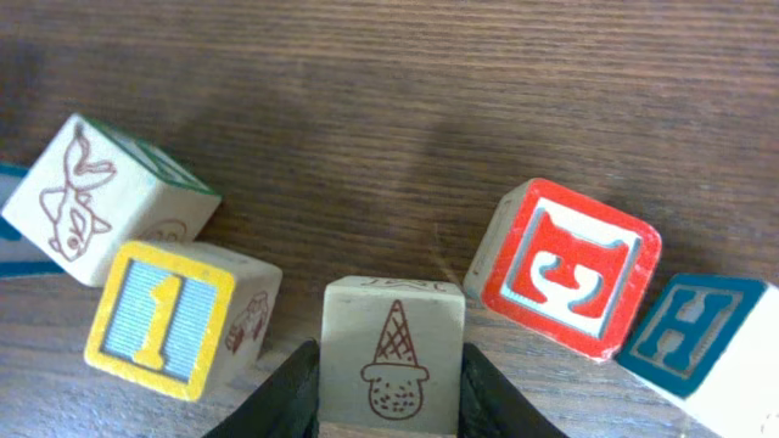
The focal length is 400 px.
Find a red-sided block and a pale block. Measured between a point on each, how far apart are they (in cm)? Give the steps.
Red-sided block: at (566, 257), depth ≈ 8.0 cm
Pale block: at (393, 318), depth ≈ 8.5 cm
Offset in the image plane ≈ 3.8 cm
Depth offset = 8.5 − 8.0 = 0.5 cm
Straight-line distance = √(offset in the image plane² + depth offset²) = √(3.8² + 0.5²) = 3.8 cm
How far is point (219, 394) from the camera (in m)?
0.12
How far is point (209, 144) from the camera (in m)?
0.12
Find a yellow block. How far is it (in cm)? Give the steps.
Location: (141, 371)
Opposite edges: (139, 384), (181, 256)
Apparent span = √((181 − 139)² + (384 − 256)²) = 135 px
Real span ≈ 2.9 cm
Distance from the camera = focal length × real span / apparent span = 400 × 2.9 / 135 = 8.6 cm
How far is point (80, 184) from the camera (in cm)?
9.2
